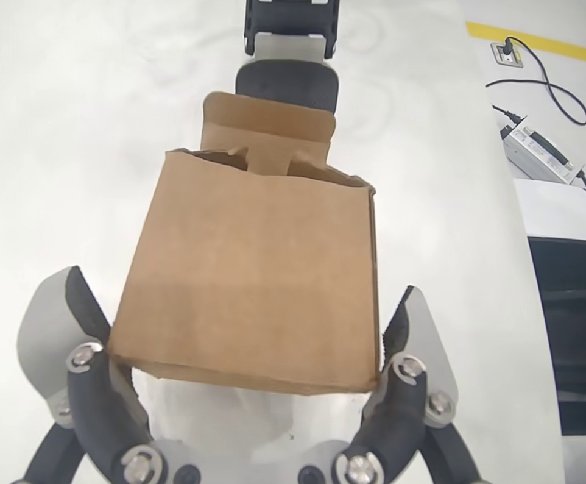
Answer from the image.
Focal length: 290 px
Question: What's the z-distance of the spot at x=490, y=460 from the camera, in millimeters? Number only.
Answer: 163

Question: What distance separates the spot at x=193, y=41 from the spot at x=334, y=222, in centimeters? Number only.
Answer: 25.0

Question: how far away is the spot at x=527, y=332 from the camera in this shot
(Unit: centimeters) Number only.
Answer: 20.2

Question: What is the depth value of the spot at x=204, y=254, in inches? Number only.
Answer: 3.6

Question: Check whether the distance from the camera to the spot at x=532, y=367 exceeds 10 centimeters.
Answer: yes

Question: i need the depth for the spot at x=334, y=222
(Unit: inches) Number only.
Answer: 4.1

